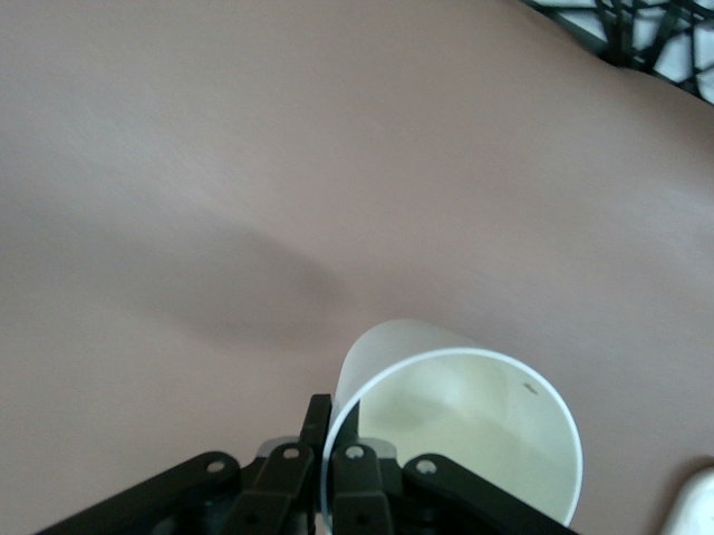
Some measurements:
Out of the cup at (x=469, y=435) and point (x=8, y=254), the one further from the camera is point (x=8, y=254).
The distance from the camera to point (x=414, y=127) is twenty-eight centimetres.
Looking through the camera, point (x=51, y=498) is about twenty-eight centimetres away.
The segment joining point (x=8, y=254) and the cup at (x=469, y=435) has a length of twenty-nine centimetres.
